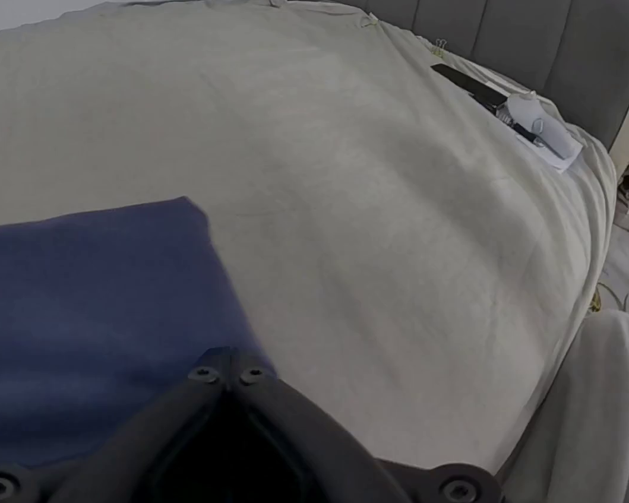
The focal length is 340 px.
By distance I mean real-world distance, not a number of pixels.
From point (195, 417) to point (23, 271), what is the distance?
0.419ft

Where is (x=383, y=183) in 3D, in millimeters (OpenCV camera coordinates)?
(56, -52, 264)

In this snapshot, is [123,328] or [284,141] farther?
[284,141]

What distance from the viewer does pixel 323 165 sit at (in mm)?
259

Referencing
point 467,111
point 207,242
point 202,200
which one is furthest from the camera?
point 467,111

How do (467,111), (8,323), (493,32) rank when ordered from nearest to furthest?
(8,323), (467,111), (493,32)

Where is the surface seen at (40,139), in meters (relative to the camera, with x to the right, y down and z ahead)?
(-0.222, -0.089, 0.201)

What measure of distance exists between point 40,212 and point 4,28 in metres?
0.994

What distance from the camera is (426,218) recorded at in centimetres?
24.7

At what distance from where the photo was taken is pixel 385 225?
23.1 centimetres

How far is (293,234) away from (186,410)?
0.140m

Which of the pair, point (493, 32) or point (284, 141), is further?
point (493, 32)

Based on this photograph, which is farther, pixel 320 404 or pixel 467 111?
pixel 467 111

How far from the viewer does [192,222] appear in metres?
0.179

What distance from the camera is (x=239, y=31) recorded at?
48.9 cm

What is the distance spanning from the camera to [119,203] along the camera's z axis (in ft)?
0.599

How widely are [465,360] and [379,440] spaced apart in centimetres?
7.0

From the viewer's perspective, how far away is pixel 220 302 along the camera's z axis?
0.501 feet

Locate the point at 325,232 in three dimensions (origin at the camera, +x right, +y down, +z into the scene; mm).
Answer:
(7, -12, 211)

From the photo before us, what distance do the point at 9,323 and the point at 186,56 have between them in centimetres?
39.8

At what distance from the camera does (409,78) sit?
453 millimetres

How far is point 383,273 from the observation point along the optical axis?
202 mm

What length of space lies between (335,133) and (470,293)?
18.1 centimetres
